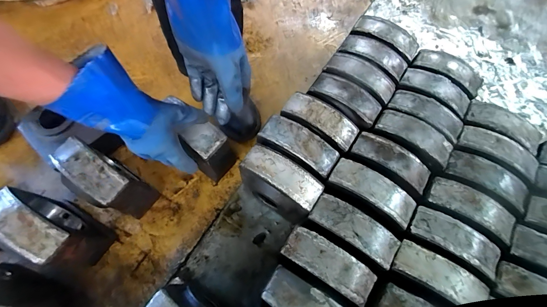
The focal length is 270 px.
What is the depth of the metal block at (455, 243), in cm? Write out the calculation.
Endpoints: (415, 215), (497, 264)
True size: about 16.9 cm
Size in the image = sqrt((497 - 415)^2 + (264 - 215)^2) = 96 px
Distance from the camera = focal length * true size / size in the image = 270 * 16.9 / 96 = 47.5 cm
